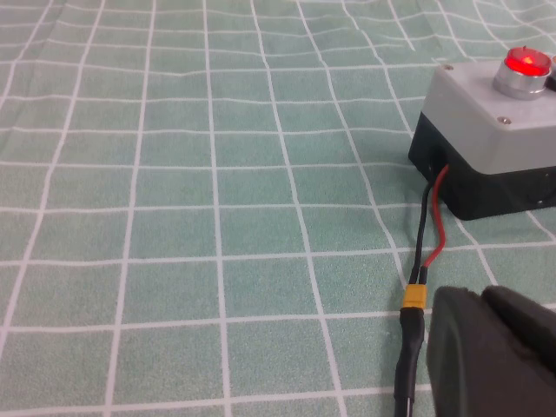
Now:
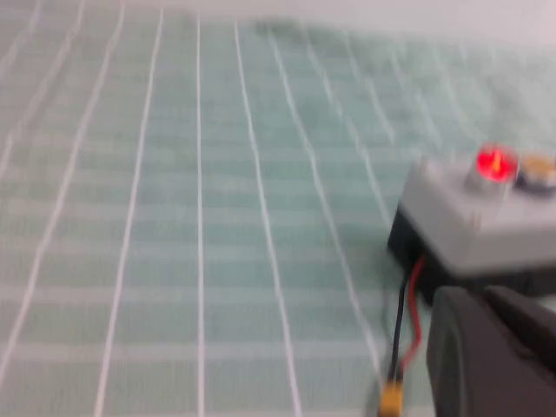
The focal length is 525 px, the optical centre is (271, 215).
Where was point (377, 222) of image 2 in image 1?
[397, 133]
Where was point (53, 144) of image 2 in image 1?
[57, 68]
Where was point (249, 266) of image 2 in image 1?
[265, 178]
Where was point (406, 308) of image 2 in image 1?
[429, 214]
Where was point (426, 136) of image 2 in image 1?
[448, 47]
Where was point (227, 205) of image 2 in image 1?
[239, 121]
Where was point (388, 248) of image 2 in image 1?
[409, 157]
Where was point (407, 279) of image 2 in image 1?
[430, 185]
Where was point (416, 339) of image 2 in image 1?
[440, 243]
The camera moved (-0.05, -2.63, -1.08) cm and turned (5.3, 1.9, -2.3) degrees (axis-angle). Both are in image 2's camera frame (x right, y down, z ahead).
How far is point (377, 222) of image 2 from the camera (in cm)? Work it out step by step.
Match in image 1: (397, 133)
Lens distortion: small
Without the rotation = (397, 133) rotated by (-5.3, -1.9, 2.3) degrees = (380, 187)
Shift in y = 187 - 222 = -35 px
Pixels from centre = 187 - 215 = -28 px
Depth = (focal length * move down - pixels from centre * move ahead) / shift = (525 * (-2.63) - (-28) * (-1.08)) / (-35) = (-1380.75 - 30.24) / (-35) = -1410.99 / (-35) = 40.3 cm
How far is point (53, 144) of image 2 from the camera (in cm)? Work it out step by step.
Match in image 1: (57, 68)
Lens distortion: small
Without the rotation = (57, 68) rotated by (-5.3, -1.9, 2.3) degrees = (47, 109)
Shift in y = 109 - 144 = -35 px
Pixels from centre = 109 - 215 = -106 px
Depth = (focal length * move down - pixels from centre * move ahead) / shift = (525 * (-2.63) - (-106) * (-1.08)) / (-35) = (-1380.75 - 114.48) / (-35) = -1495.23 / (-35) = 42.7 cm
